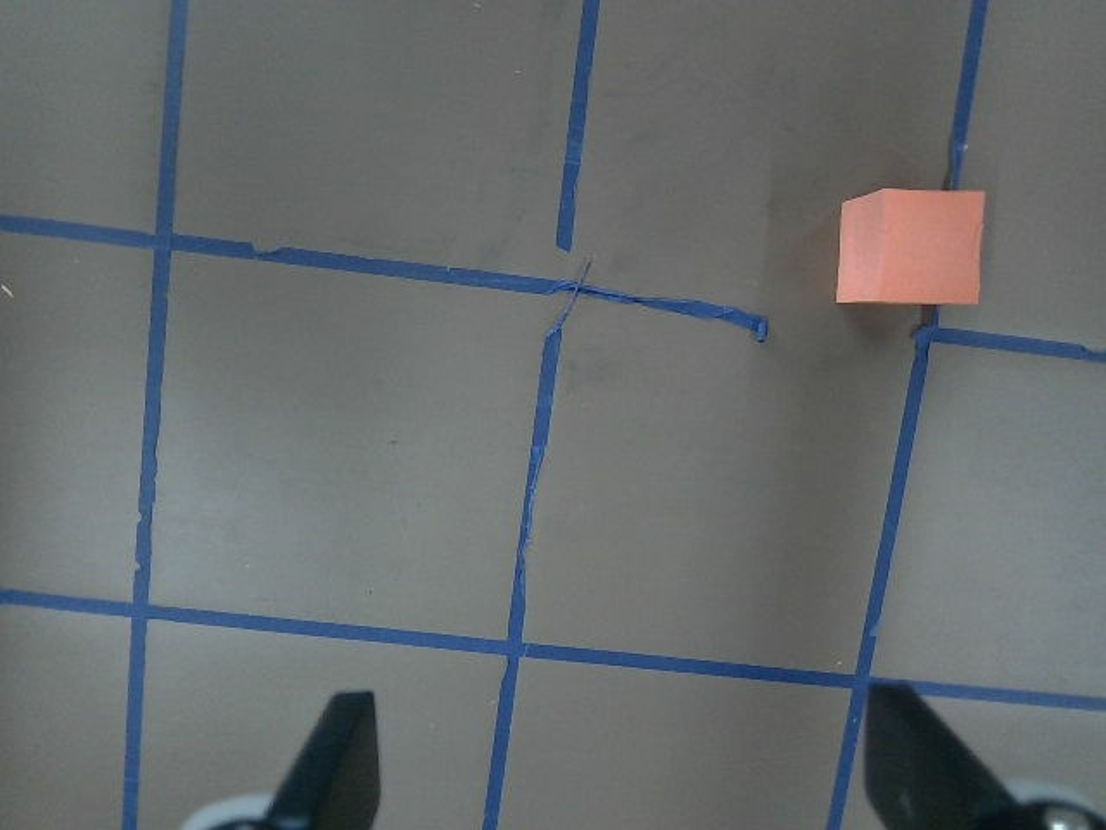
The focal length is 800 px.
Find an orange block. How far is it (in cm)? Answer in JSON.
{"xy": [911, 242], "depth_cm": 44.5}
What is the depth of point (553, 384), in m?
0.507
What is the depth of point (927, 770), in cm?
12.1
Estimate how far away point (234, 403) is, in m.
0.501
